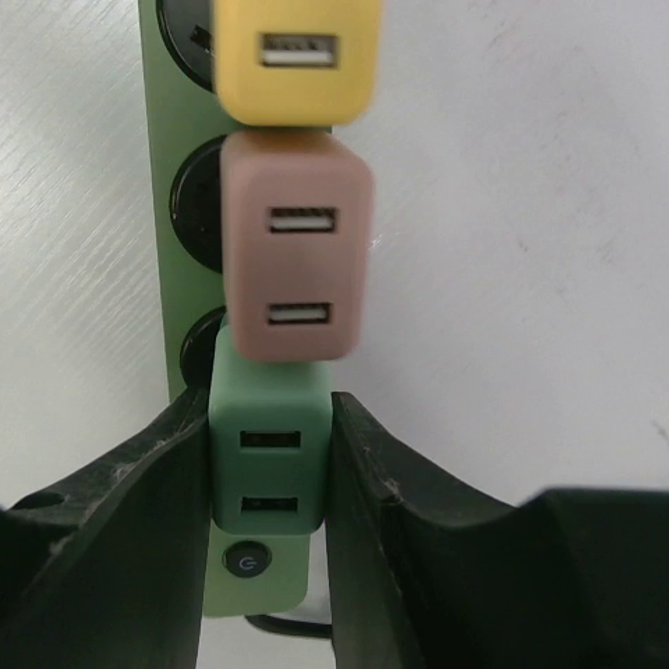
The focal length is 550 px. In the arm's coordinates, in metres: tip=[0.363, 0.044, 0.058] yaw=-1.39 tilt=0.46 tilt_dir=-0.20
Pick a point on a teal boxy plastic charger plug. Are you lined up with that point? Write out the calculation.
Teal boxy plastic charger plug: pixel (271, 410)
Where the gripper would land: (268, 398)
Gap right in the image ≈ -0.005 m
Gap up in the image ≈ 0.018 m (measured parallel to the ground, though from here the point appears below the landing spot)
Image right, in the arm's axes = (cos(yaw), sin(yaw)) = (cos(-1.39), sin(-1.39)) = (0.180, -0.984)
Image up, in the arm's axes = (-sin(yaw), cos(yaw)) = (0.984, 0.180)
Move = gap right * image right + gap up * image up = -0.005 * (0.180, -0.984) + 0.018 * (0.984, 0.180) = (0.017, 0.008) m
Target = tip + move = (0.363, 0.044) + (0.017, 0.008) = (0.380, 0.052) m
Distance to move = sqrt(0.017^2 + 0.008^2) = 0.019 m
Lined up (within 0.02 m)? 0.019 < 0.02, so yes
